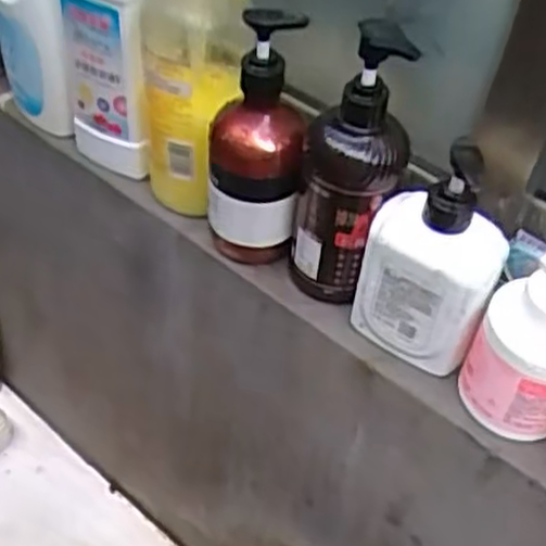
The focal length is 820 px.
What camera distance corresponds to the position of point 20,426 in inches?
45.51

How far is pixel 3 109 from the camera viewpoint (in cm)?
80.6

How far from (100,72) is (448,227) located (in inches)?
12.37

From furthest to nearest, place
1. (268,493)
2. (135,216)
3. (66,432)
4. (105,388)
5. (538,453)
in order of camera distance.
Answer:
(66,432), (105,388), (268,493), (135,216), (538,453)

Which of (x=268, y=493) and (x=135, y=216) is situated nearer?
(x=135, y=216)

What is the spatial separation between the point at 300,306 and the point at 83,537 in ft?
1.90

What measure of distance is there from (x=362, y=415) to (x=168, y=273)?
0.680 ft

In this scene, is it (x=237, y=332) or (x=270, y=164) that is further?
(x=237, y=332)

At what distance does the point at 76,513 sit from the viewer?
3.510 feet

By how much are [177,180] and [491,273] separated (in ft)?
0.89

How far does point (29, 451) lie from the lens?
113.1 centimetres

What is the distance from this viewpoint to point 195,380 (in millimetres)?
762

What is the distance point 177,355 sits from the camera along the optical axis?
76.4 centimetres

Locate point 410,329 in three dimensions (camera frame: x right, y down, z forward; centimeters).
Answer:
(9.6, 4.0, 58.4)

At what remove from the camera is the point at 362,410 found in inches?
25.08

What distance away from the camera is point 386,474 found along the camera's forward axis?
2.137ft

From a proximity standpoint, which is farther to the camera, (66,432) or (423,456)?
(66,432)

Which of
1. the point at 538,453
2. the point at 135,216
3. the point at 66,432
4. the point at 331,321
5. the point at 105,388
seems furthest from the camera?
the point at 66,432

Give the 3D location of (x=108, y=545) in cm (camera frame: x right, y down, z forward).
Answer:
(-21.4, 35.3, 103.9)

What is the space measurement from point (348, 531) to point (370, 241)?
0.989 ft

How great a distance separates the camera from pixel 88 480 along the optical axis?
1106mm

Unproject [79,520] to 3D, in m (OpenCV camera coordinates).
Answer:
(-0.256, 0.328, 1.064)

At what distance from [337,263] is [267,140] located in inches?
4.10
